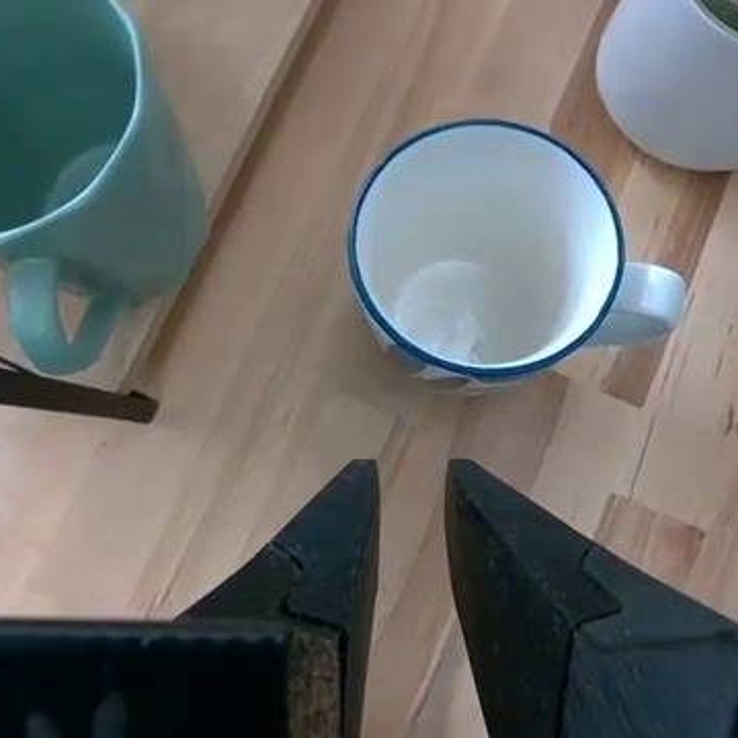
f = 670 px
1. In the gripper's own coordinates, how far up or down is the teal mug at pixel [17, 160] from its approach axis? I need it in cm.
5 centimetres up
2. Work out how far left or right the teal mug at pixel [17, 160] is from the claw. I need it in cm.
14 centimetres left
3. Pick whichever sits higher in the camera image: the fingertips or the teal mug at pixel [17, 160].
the teal mug at pixel [17, 160]
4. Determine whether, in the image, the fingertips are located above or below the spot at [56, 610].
above
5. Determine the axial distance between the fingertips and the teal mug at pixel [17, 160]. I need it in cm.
16 centimetres
